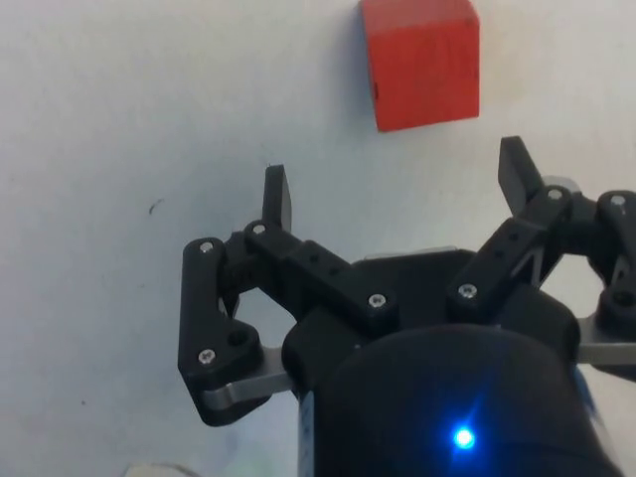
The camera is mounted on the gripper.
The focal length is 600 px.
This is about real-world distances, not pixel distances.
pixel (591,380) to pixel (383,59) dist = 35 centimeters.
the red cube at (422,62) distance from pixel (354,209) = 13 centimeters.
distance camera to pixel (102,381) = 48 centimeters.
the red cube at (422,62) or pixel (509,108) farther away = Pixel (509,108).
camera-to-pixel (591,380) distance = 49 centimeters.
